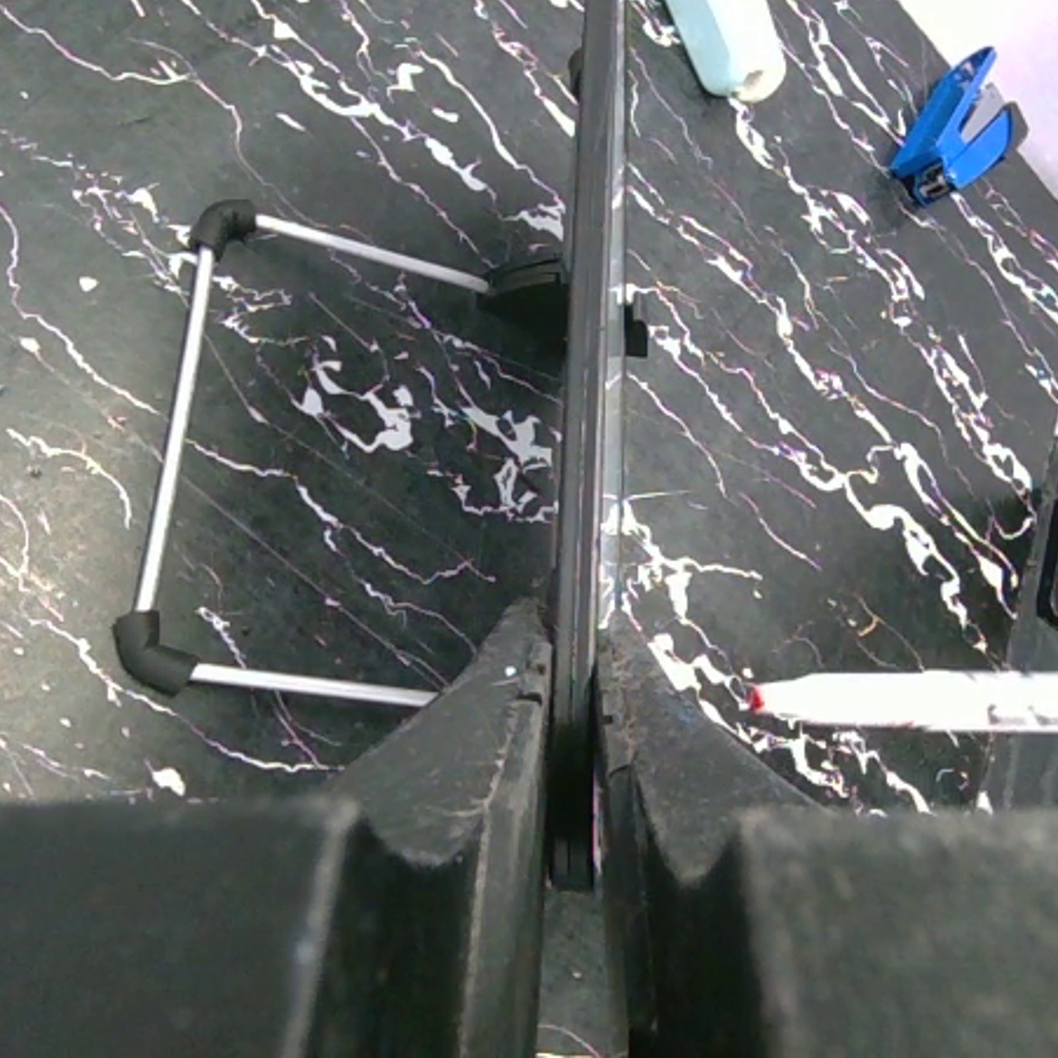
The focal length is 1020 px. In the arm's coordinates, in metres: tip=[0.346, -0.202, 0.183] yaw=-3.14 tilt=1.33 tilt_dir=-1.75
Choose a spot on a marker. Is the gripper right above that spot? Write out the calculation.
Marker: pixel (925, 700)
Where the gripper would land: (207, 764)
Offset right in the image ≈ 0.060 m
Offset up in the image ≈ -0.006 m (measured in the arm's xy plane; from this camera angle, the point appears above the landing spot)
Image right, in the arm's axes = (cos(yaw), sin(yaw)) = (cos(-3.14), sin(-3.14)) = (-1.000, -0.002)
Image up, in the arm's axes = (-sin(yaw), cos(yaw)) = (0.002, -1.000)
Move = offset right · image right + offset up · image up = 0.060 · (-1.000, -0.002) + (-0.006) · (0.002, -1.000) = (-0.060, 0.006) m
New position = tip + move = (0.346, -0.202) + (-0.060, 0.006) = (0.286, -0.196) m
Distance to move = √((-0.060)² + 0.006²) = 0.060 m
Lined up (within 0.02 m)? 0.060 ≥ 0.02, so no
